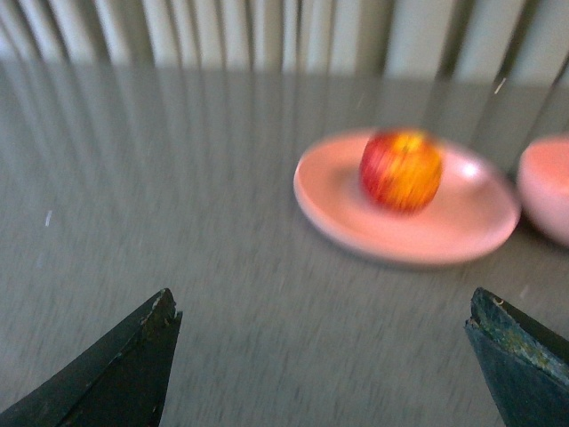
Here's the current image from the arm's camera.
In the gripper's forward direction, the gap from the tips to the apple measures 18.9 cm.
Projected onto the approach axis, the distance from the fingertips to the bowl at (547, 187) comes to 17.2 cm.
Centering the tool tip on the apple calls for a sideways translation of 8.6 cm right.
